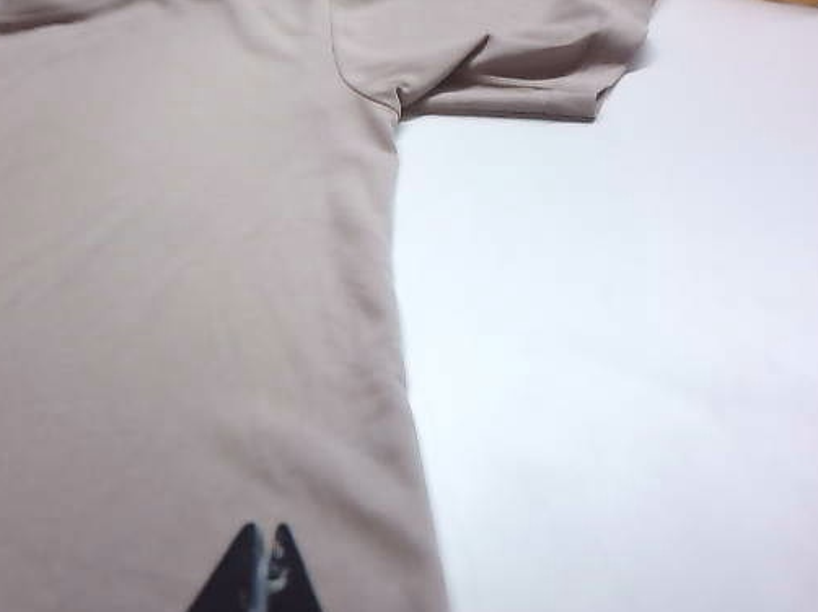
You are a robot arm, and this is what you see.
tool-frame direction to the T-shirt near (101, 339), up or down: down
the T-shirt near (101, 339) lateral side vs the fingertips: left
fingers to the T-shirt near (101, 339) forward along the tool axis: 22.7 centimetres
